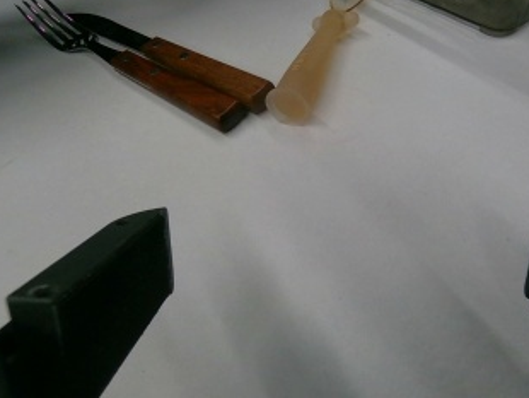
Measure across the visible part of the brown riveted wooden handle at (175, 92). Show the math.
Actual size ≈ 1.5 cm
Endpoints: (170, 102), (184, 77)
Size in pixels = √((184 - 170)² + (102 - 77)²) = 29 px
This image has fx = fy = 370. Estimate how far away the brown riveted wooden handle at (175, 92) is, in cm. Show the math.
Distance from the camera = focal length × actual size / size in pixels = 370 × 1.5 / 29 = 19.1 cm
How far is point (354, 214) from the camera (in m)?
0.138
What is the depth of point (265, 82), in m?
0.172
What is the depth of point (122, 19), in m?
0.260
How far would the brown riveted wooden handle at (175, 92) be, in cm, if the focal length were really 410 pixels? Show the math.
Distance from the camera = focal length × actual size / size in pixels = 410 × 1.5 / 29 = 21.2 cm
